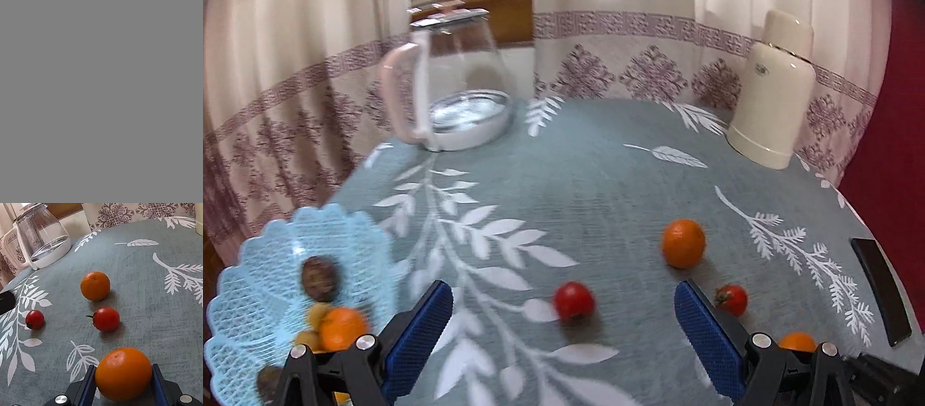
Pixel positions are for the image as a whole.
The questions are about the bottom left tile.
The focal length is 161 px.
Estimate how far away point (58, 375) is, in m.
0.152
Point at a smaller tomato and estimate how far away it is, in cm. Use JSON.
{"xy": [35, 319], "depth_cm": 20.4}
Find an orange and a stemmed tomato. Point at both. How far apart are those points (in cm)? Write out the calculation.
Orange: at (123, 373), depth ≈ 9.9 cm
Stemmed tomato: at (106, 319), depth ≈ 15.9 cm
Offset in the image plane ≈ 4.1 cm
Depth offset = 15.9 − 9.9 = 6.0 cm
Total distance = √(offset in the image plane² + depth offset²) = √(4.1² + 6.0²) = 7.3 cm
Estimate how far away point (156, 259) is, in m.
0.239
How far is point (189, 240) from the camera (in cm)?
26.8
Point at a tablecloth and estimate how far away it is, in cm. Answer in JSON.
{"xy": [177, 338], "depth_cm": 14.2}
